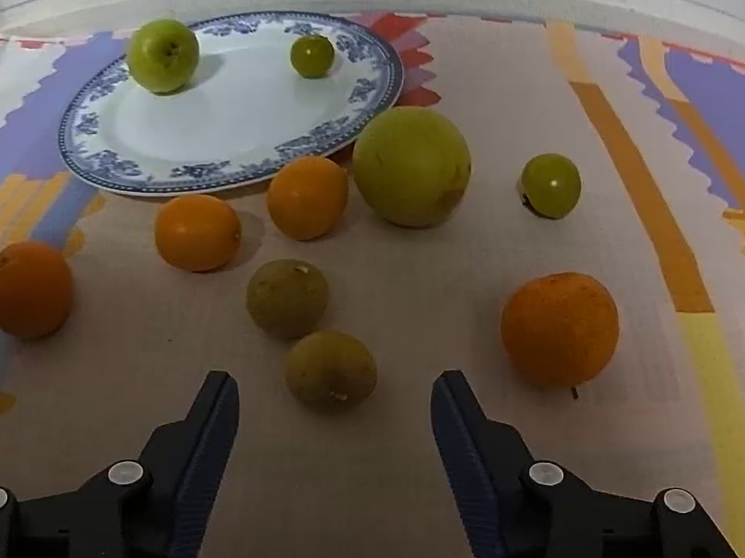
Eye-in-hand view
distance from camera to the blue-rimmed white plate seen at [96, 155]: 23.9cm
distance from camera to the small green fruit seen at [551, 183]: 19.3cm
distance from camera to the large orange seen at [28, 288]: 15.6cm
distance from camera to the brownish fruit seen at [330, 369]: 13.9cm
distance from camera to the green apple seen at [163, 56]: 26.9cm
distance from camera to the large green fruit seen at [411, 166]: 17.6cm
